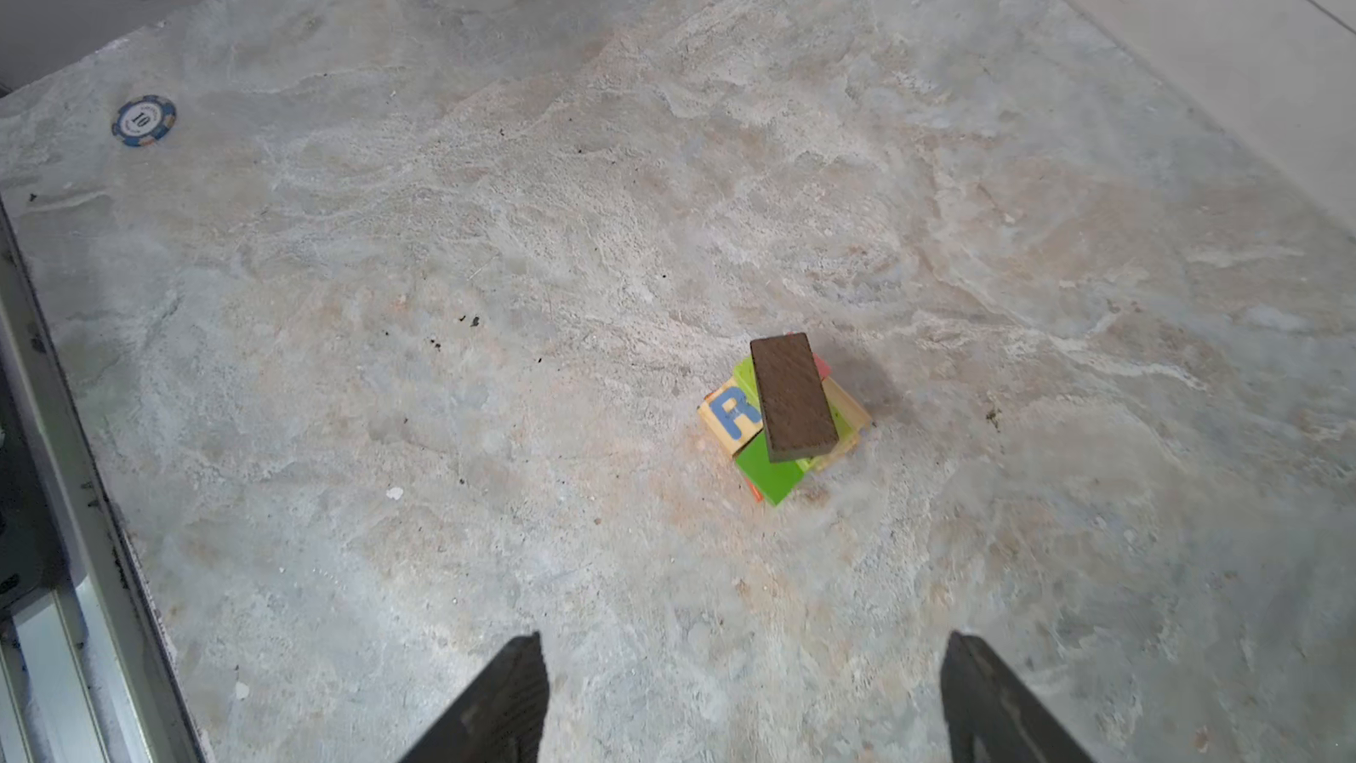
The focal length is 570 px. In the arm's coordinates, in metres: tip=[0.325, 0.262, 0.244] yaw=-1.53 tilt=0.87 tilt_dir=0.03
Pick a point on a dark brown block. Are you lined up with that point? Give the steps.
Dark brown block: at (790, 396)
Where the gripper would land, going straight down: (730, 628)
Gap right in the image ≈ 0.028 m
Gap up in the image ≈ 0.095 m
Image right, in the arm's axes = (cos(yaw), sin(yaw)) = (cos(-1.53), sin(-1.53)) = (0.041, -0.999)
Image up, in the arm's axes = (-sin(yaw), cos(yaw)) = (0.999, 0.041)
Move = gap right * image right + gap up * image up = 0.028 * (0.041, -0.999) + 0.095 * (0.999, 0.041) = (0.096, -0.024) m
New position = tip + move = (0.325, 0.262) + (0.096, -0.024) = (0.421, 0.238) m
Distance to move = sqrt(0.096^2 + (-0.024)^2) = 0.099 m
Lined up (within 0.02 m)? 0.099 >= 0.02, so no
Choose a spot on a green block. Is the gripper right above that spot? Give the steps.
Green block: at (771, 470)
Where the gripper would land, going straight down: (730, 628)
Gap right in the image ≈ 0.020 m
Gap up in the image ≈ 0.068 m
Image right, in the arm's axes = (cos(yaw), sin(yaw)) = (cos(-1.53), sin(-1.53)) = (0.041, -0.999)
Image up, in the arm's axes = (-sin(yaw), cos(yaw)) = (0.999, 0.041)
Move = gap right * image right + gap up * image up = 0.020 * (0.041, -0.999) + 0.068 * (0.999, 0.041) = (0.069, -0.017) m
New position = tip + move = (0.325, 0.262) + (0.069, -0.017) = (0.394, 0.245) m
Distance to move = sqrt(0.069^2 + (-0.017)^2) = 0.071 m
Lined up (within 0.02 m)? 0.071 >= 0.02, so no
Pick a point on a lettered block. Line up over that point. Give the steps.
Lettered block: at (731, 418)
Where the gripper would land, going straight down: (730, 628)
Gap right in the image ≈ 0.000 m
Gap up in the image ≈ 0.093 m
Image right, in the arm's axes = (cos(yaw), sin(yaw)) = (cos(-1.53), sin(-1.53)) = (0.041, -0.999)
Image up, in the arm's axes = (-sin(yaw), cos(yaw)) = (0.999, 0.041)
Move = gap right * image right + gap up * image up = 0.000 * (0.041, -0.999) + 0.093 * (0.999, 0.041) = (0.093, 0.004) m
New position = tip + move = (0.325, 0.262) + (0.093, 0.004) = (0.418, 0.266) m
Distance to move = sqrt(0.093^2 + 0.004^2) = 0.093 m
Lined up before the move (within 0.02 m)? 0.093 >= 0.02, so no
